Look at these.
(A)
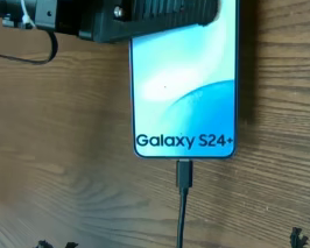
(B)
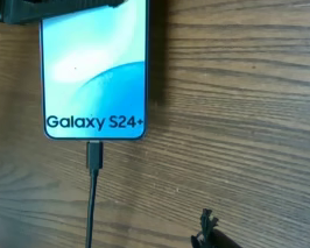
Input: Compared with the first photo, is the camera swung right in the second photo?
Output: yes
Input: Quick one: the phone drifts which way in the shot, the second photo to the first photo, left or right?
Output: right
